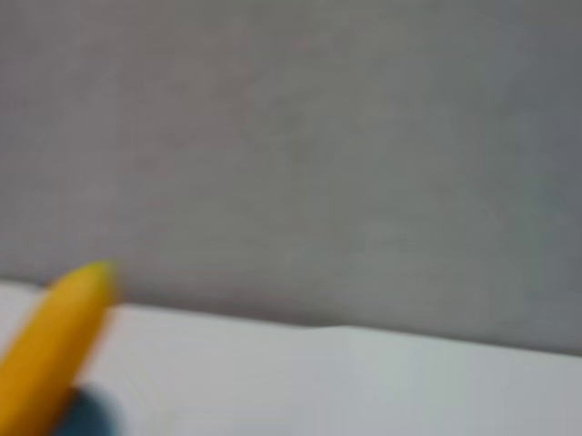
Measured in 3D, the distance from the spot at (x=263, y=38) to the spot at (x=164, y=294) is 0.330 m.
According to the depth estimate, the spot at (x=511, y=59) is 0.516 m from the camera.
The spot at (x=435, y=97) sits 0.541 m from the camera.
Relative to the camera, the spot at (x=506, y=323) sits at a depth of 0.599 m.
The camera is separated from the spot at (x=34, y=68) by 0.627 m.
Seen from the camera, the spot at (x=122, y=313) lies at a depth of 0.622 m.
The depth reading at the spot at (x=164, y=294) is 0.684 m.
